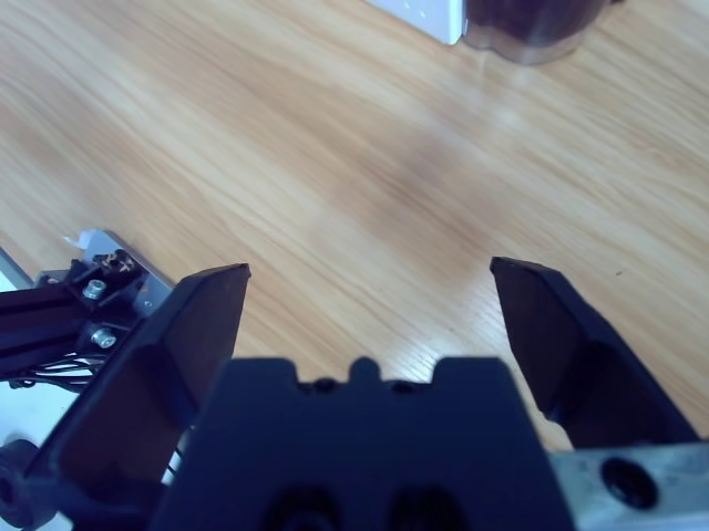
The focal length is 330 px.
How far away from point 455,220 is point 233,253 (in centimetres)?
18.1

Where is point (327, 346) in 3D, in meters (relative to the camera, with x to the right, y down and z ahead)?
(-0.029, 0.052, 0.264)

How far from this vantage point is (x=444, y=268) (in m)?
0.235

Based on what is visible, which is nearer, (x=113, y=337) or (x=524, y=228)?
(x=524, y=228)

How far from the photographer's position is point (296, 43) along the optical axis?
244 mm

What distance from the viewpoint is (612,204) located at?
20.5cm

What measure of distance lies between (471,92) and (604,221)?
0.120 m

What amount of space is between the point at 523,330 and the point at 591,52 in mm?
206

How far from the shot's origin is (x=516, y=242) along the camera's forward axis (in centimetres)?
22.1

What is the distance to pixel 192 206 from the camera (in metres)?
0.281

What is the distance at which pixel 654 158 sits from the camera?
0.646 feet

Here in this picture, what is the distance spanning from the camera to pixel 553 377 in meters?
0.086

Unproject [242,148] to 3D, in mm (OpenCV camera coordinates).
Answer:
(-97, -107, 264)

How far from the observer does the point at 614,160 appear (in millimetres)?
203

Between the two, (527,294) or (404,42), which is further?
(404,42)

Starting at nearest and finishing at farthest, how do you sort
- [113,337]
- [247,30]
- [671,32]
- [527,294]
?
[527,294] → [671,32] → [247,30] → [113,337]

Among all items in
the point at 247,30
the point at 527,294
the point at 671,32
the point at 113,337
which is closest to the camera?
the point at 527,294

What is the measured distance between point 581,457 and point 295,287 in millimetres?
236

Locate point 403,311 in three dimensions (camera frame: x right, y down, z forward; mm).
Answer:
(30, 22, 246)

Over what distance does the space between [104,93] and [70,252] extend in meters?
0.156

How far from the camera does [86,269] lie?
30.4cm

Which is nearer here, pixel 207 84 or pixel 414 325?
pixel 414 325

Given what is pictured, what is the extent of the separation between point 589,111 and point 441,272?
136 mm
